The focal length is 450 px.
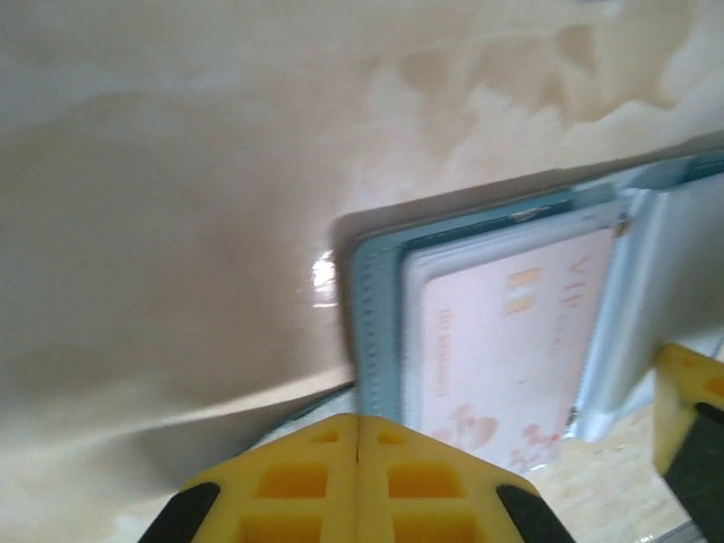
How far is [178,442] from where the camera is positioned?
0.098 m

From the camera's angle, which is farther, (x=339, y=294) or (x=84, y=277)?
(x=339, y=294)

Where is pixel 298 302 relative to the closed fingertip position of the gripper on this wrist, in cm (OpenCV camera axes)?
(-1.3, -2.8, 0.0)

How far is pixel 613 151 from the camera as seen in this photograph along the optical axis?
0.111m

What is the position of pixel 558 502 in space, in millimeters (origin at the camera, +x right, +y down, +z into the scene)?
(91, 101, 196)

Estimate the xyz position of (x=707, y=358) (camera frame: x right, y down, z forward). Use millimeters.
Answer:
(113, 26, 141)

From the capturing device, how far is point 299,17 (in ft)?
0.230

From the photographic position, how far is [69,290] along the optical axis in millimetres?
75

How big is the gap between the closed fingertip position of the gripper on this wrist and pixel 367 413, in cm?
1.7

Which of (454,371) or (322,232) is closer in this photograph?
(322,232)

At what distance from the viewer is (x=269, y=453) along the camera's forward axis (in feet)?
0.242

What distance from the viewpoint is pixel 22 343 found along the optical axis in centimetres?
7.6

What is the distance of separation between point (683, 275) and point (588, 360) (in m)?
0.038

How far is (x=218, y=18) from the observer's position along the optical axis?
2.59 inches

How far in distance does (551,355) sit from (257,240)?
3.53 inches

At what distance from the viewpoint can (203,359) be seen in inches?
3.60

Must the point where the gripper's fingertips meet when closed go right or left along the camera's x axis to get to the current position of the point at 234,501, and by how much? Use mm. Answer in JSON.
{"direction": "left", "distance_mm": 17}

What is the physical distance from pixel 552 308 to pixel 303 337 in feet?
0.213

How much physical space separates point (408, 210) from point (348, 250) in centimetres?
1.5

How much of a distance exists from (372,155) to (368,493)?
59mm

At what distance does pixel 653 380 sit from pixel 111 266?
0.178 meters

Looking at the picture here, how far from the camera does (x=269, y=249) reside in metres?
0.086

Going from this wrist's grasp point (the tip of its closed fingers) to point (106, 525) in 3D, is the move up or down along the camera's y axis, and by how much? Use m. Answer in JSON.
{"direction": "down", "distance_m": 0.023}

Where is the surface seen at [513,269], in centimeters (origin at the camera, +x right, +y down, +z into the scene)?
(3.7, -0.1, 10.2)
